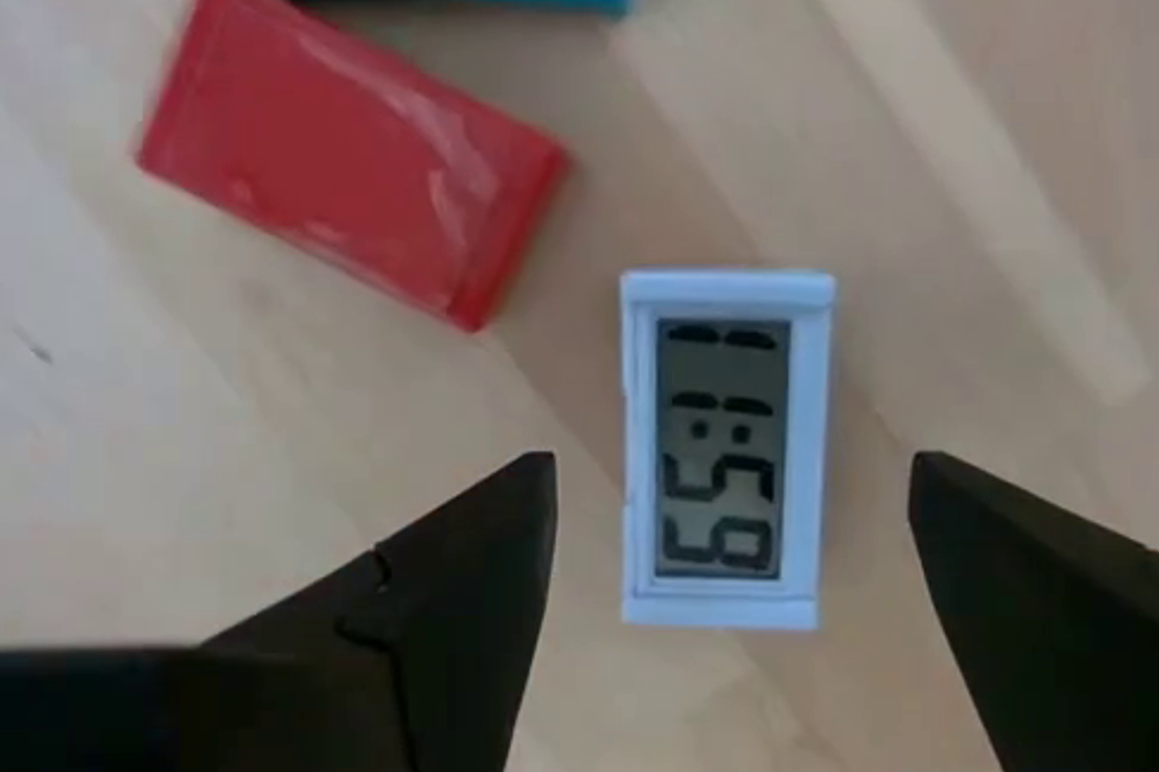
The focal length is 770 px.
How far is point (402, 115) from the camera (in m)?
0.122
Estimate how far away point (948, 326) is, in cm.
14.0
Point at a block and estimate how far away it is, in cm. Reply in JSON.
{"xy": [350, 155], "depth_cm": 12.3}
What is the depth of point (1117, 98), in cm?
13.1
